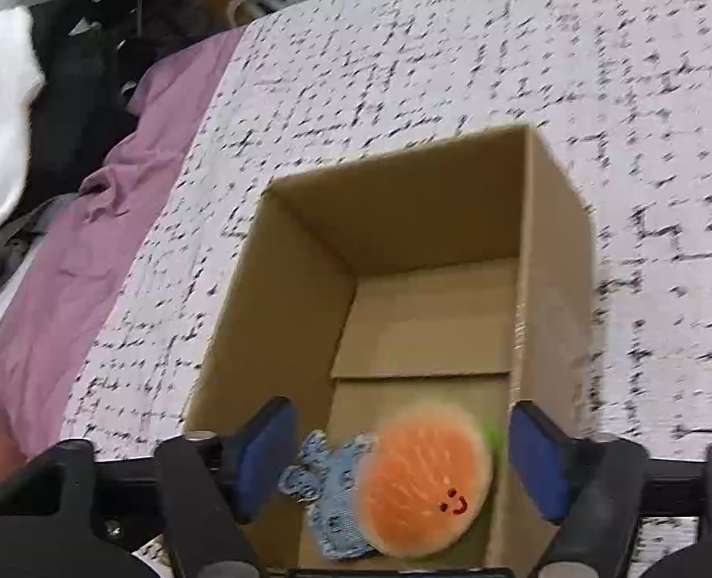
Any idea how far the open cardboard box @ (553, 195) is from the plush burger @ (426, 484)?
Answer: The plush burger @ (426, 484) lies at a distance from the open cardboard box @ (553, 195) of about 129 millimetres.
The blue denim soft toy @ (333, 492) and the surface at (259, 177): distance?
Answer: The Euclidean distance from the blue denim soft toy @ (333, 492) to the surface at (259, 177) measures 311 millimetres.
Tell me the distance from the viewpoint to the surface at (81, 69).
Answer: The z-distance from the camera to the surface at (81, 69) is 700 millimetres.
